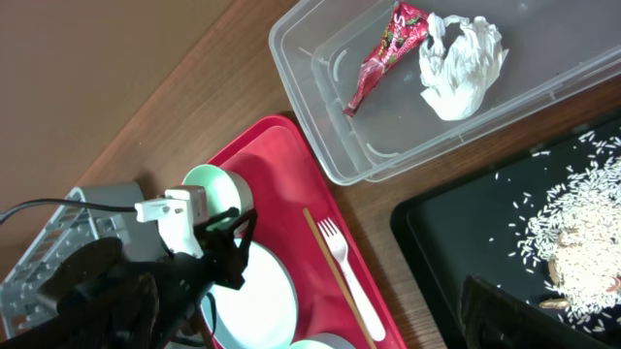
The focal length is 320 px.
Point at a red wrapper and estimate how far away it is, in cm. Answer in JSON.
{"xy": [404, 35], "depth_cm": 34.2}
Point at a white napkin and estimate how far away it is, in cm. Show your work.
Pixel: (458, 77)
Edges: (459, 119), (465, 19)
Size in pixels = sqrt((465 - 459)^2 + (119 - 19)^2) = 100 px
Real size ≈ 10.2 cm
Depth = focal length * real size / size in pixels = 320 * 10.2 / 100 = 32.6 cm
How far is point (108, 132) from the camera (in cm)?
62.7
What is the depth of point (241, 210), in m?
0.440
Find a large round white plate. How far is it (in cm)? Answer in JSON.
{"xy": [257, 309], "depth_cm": 46.9}
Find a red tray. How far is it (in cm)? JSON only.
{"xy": [268, 155], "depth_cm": 45.5}
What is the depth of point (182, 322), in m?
0.316
